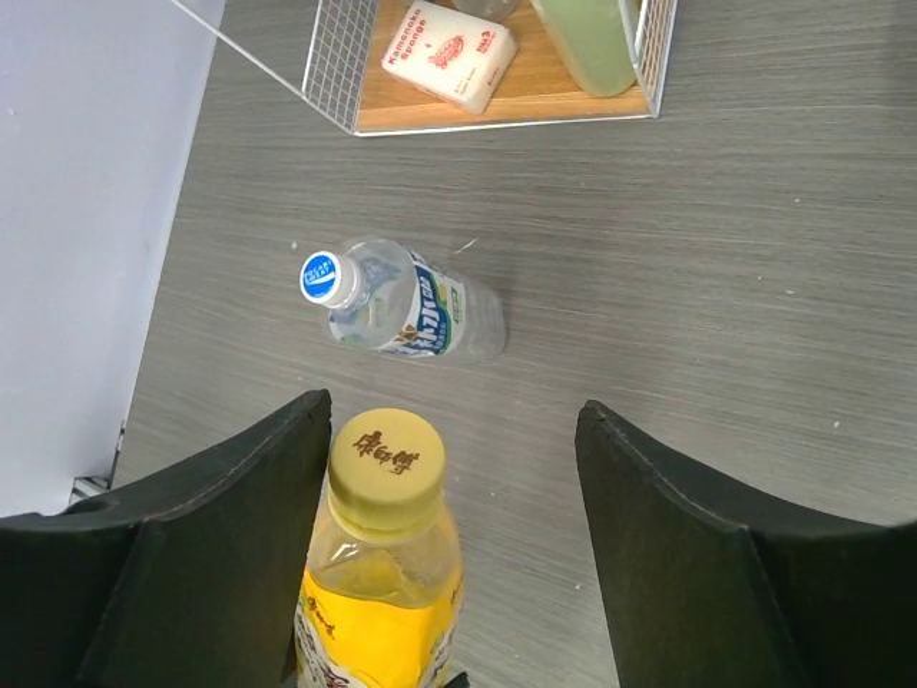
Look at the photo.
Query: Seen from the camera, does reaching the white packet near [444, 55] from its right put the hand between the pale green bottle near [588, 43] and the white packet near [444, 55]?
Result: yes
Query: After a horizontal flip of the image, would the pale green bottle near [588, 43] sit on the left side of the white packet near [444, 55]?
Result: yes
